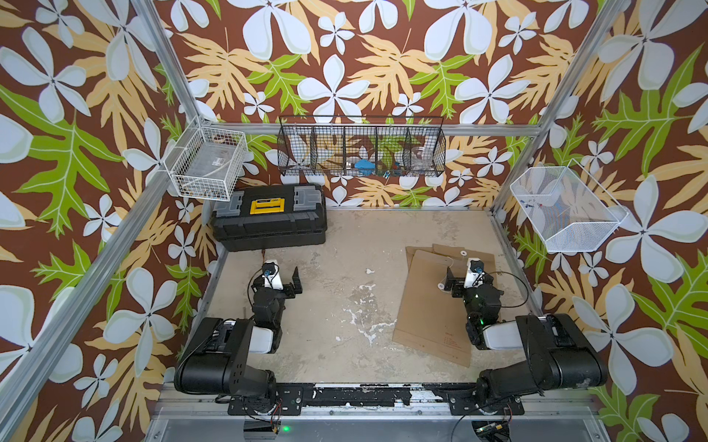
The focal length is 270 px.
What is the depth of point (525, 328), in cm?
49.9
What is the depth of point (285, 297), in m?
0.813
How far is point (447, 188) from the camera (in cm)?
118.9
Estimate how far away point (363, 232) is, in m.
1.149
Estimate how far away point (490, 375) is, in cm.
65.2
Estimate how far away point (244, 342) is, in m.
0.481
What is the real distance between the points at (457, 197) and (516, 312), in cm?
53.5
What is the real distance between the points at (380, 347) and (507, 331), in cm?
38.7
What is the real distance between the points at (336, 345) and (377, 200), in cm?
66.2
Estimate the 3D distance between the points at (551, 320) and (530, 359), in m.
0.097
